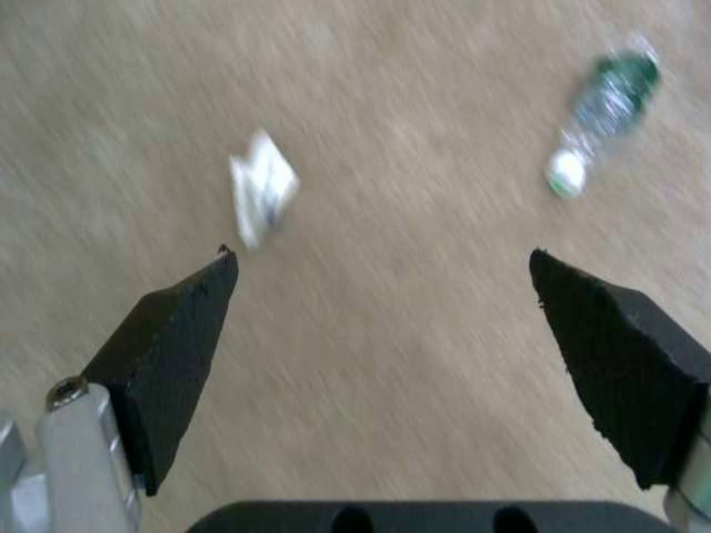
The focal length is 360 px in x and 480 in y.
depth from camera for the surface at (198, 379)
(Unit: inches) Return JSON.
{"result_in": 3.8}

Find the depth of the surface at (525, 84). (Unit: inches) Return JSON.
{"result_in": 17.8}

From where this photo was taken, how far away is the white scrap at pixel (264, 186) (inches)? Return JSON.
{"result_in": 13.7}

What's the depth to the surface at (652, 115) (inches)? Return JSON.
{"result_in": 18.7}

